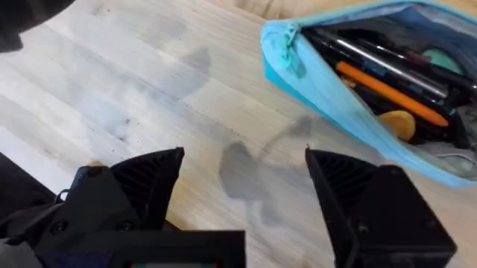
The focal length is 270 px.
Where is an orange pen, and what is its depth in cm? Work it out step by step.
Pixel: (384, 90)
Edge pixels: (336, 63), (448, 125)
Size in pixels = sqrt((448 - 336)**2 + (125 - 63)**2) = 128 px
Real size ~ 11.5 cm
Distance = focal length * real size / size in pixels = 270 * 11.5 / 128 = 24.3 cm
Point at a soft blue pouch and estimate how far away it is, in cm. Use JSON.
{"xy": [299, 71], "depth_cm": 26.0}
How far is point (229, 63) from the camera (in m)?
0.34
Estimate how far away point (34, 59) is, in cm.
43.2
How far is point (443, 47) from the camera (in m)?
0.24
